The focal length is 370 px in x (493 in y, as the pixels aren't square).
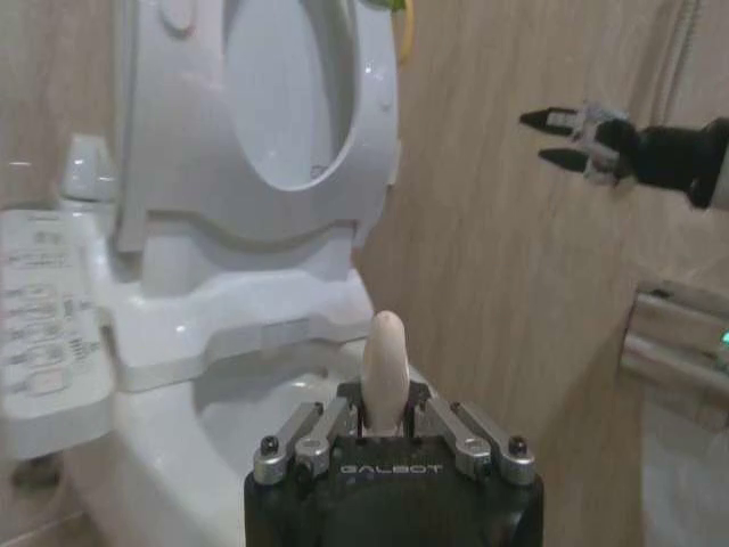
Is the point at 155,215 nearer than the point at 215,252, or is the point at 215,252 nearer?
the point at 155,215

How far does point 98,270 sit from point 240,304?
16.4 centimetres

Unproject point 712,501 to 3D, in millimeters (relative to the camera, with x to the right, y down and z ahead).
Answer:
(514, 250, 546)

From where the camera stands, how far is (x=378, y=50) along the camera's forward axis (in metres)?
0.538

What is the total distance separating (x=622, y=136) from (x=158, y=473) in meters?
0.513

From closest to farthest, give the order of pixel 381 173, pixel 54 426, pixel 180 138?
pixel 54 426 < pixel 180 138 < pixel 381 173

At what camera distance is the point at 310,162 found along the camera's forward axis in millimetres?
595

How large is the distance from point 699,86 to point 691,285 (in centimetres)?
23.2

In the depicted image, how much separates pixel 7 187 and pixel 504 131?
88.4 cm

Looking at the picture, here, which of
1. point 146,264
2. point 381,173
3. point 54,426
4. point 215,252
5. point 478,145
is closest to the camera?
point 54,426

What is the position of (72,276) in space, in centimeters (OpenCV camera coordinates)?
(-29.7, -0.2, 36.7)

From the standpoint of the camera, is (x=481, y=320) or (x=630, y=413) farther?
(x=481, y=320)

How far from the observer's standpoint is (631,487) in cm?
64.1

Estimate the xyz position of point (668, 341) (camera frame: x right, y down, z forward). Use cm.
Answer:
(43.6, 6.8, 53.0)

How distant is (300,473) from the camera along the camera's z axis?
0.119 metres

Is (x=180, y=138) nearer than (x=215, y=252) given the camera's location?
Yes

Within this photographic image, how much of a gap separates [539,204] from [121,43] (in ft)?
2.230

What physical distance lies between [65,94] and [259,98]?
1.189 ft

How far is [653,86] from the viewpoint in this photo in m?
0.597

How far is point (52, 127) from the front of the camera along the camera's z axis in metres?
0.606

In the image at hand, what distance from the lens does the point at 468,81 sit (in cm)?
80.3

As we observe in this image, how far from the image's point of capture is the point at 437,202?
34.66 inches

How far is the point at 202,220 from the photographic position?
450mm
